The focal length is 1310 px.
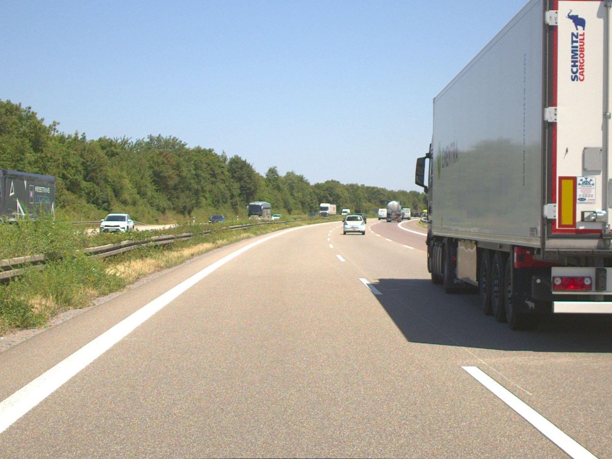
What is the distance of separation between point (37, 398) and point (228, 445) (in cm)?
249

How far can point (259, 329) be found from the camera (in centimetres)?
1715

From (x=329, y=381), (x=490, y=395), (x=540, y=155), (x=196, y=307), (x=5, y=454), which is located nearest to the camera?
(x=5, y=454)

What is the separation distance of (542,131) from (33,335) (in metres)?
6.68

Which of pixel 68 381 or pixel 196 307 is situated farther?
pixel 196 307

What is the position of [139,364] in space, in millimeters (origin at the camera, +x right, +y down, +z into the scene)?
(-1653, 1336, 13011)

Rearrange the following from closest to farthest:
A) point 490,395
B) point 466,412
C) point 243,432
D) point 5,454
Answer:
point 5,454
point 243,432
point 466,412
point 490,395

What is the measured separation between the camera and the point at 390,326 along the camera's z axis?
58.5 feet

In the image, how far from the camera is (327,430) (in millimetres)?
9103

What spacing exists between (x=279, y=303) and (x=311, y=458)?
1368cm

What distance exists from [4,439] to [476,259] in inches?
613

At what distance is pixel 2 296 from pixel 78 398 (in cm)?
700

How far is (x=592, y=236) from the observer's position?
13199 mm

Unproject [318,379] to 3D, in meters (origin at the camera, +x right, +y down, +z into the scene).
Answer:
(0.12, 1.37, 12.06)

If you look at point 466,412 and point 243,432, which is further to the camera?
point 466,412

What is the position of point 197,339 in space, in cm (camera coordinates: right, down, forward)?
(-130, 131, 1577)

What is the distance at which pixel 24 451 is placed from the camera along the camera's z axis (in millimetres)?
8293

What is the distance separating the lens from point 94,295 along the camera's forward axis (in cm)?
2243

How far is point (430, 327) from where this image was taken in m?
17.8

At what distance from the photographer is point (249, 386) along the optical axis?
11.6 meters

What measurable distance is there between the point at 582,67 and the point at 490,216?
7.29 metres

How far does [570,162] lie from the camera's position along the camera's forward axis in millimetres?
13408

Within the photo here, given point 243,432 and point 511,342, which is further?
point 511,342
